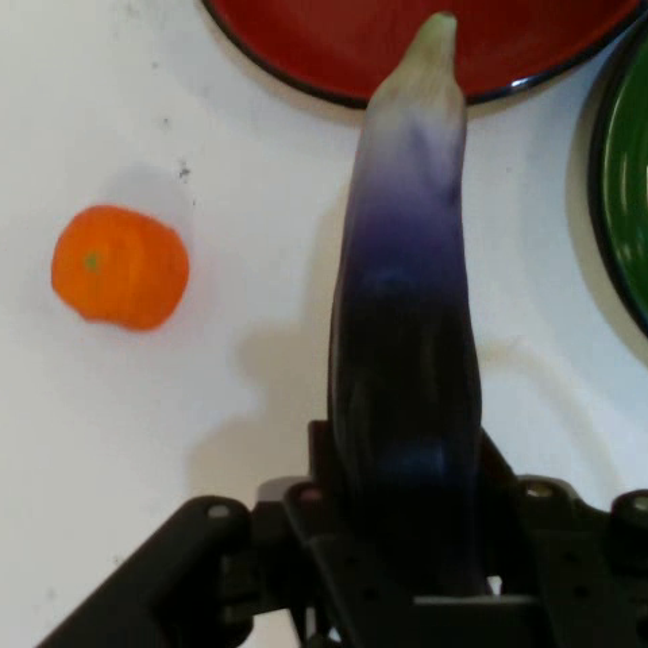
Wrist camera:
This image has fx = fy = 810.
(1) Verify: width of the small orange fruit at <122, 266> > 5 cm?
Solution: Yep
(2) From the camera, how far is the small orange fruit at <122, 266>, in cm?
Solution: Around 37.9 cm
